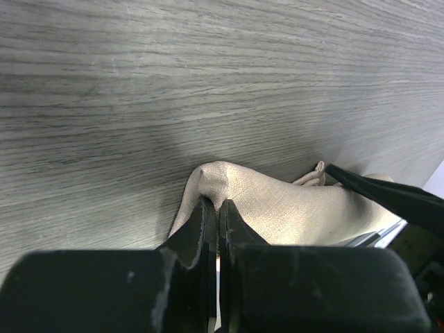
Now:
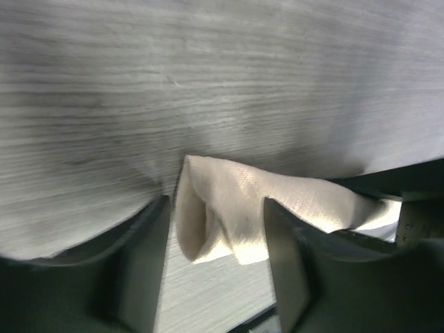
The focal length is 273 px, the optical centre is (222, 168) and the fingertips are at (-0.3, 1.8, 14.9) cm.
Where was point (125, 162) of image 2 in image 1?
[125, 160]
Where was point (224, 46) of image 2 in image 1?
[243, 25]
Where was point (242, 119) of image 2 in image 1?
[255, 111]
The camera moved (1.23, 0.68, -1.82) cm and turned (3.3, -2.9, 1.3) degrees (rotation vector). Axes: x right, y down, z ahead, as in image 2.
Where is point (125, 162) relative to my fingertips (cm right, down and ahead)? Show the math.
Match in image 1: (125, 160)
Lens distortion: small
Without the rotation = (125, 160) rotated by (-3.3, 2.9, -1.3) degrees = (140, 178)
Disparity in y = 178 - 162 = 16 px
Pixels from centre = 178 - 168 = 10 px
Depth = (focal length · move down - pixels from centre · move ahead) / disparity = (273 · 0.68 - 10 · (-1.82)) / 16 = (185.64 - (-18.2)) / 16 = 203.84 / 16 = 12.7 cm
Right of the camera = (x - centre x) · depth / focal length = (125 - 222) · 12.7 / 273 = -4.5 cm
Down from the camera = (y - centre y) · depth / focal length = (162 - 168) · 12.7 / 273 = -0.3 cm
Offset = (right, down, depth) - fingertips = (-4.5, -0.3, 12.7) - (-0.3, 1.8, 14.9) = (-4.2, -2.1, -2.2) cm
If I closed now, would that point be between the fingertips? no
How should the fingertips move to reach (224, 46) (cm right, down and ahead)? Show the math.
Match in image 1: (243, 25)
Lens distortion: small
Without the rotation = (243, 25) rotated by (-3.3, 2.9, -1.3) degrees = (253, 43)
Disparity in x = 253 - 224 = 29 px
Pixels from centre = 253 - 222 = 31 px
Depth = (focal length · move right - pixels from centre · move ahead) / disparity = (273 · 1.23 - 31 · (-1.82)) / 29 = (335.79 - (-56.42)) / 29 = 392.21 / 29 = 13.5 cm
Right of the camera = (x - centre x) · depth / focal length = (224 - 222) · 13.5 / 273 = 0.1 cm
Down from the camera = (y - centre y) · depth / focal length = (46 - 168) · 13.5 / 273 = -6.0 cm
Offset = (right, down, depth) - fingertips = (0.1, -6.0, 13.5) - (-0.3, 1.8, 14.9) = (0.4, -7.8, -1.4) cm
If I closed now, would that point be between the fingertips? no
